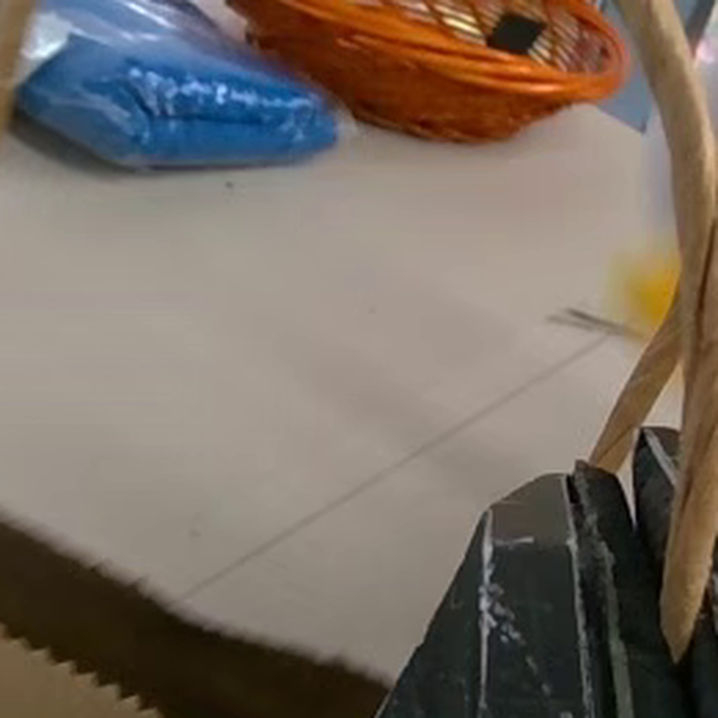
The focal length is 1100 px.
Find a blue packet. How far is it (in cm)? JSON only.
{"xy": [163, 92], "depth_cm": 46.5}
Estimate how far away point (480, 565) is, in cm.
7.2
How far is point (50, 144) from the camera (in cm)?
48.8
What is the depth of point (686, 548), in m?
0.068
